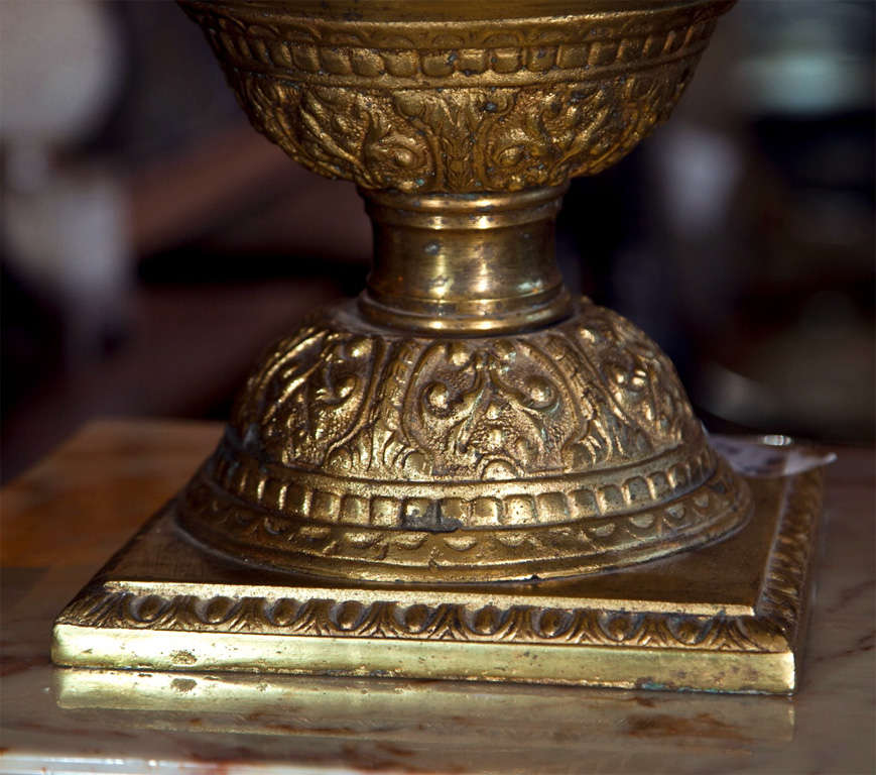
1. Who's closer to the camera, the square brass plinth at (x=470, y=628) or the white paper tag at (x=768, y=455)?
The square brass plinth.
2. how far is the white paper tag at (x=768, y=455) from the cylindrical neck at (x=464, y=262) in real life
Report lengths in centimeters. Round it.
About 9 cm, straight-line.
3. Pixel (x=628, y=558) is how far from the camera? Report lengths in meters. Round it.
Approximately 0.42 m.
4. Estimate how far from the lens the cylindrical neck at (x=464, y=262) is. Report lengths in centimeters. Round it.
That's 43 cm.
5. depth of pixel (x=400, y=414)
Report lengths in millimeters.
It's about 421 mm away.
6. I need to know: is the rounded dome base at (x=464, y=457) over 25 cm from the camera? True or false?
True
